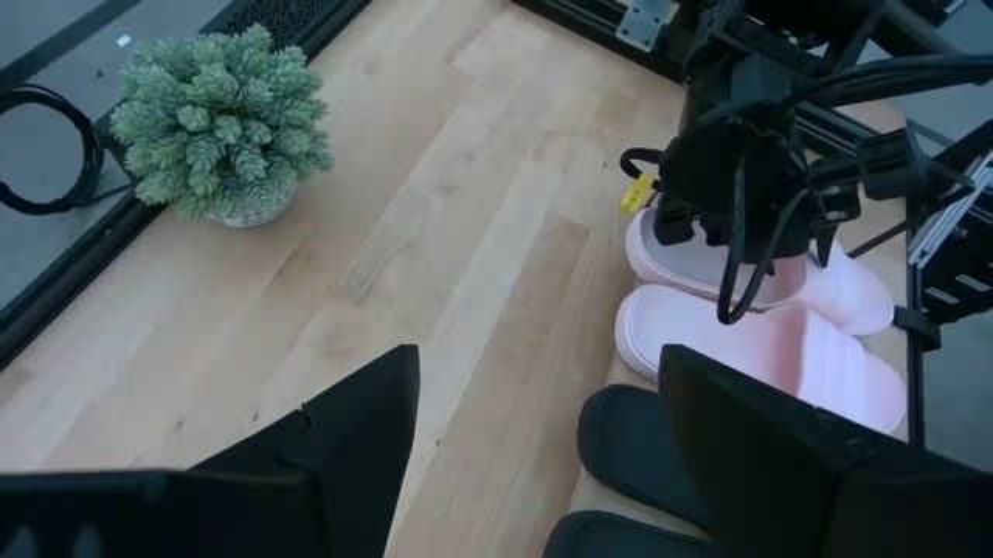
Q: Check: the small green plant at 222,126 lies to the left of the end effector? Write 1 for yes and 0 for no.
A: 1
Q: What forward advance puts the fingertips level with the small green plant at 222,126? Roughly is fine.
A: It's 0.25 meters.
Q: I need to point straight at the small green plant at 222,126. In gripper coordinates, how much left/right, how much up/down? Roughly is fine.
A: Go 0.20 meters to the left and 0.04 meters up.
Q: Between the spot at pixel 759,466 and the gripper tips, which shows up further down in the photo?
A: The spot at pixel 759,466 is further down in the photo.
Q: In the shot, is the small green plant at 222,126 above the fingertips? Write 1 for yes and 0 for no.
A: 1.
